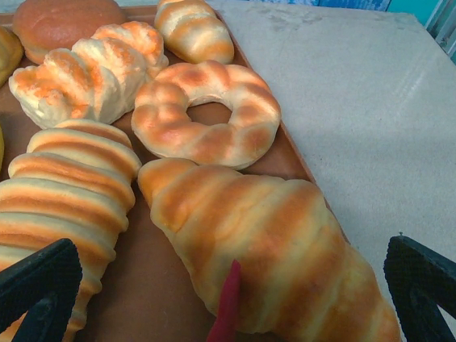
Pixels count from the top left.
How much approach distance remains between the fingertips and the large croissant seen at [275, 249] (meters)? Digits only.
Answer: 0.027
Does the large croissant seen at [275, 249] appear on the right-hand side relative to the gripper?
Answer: Yes.
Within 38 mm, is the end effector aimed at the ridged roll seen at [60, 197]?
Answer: No.
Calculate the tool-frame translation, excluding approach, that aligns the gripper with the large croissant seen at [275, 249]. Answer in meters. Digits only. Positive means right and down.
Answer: 0.018, 0.026
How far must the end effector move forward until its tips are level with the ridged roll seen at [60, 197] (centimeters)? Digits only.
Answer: 5.0
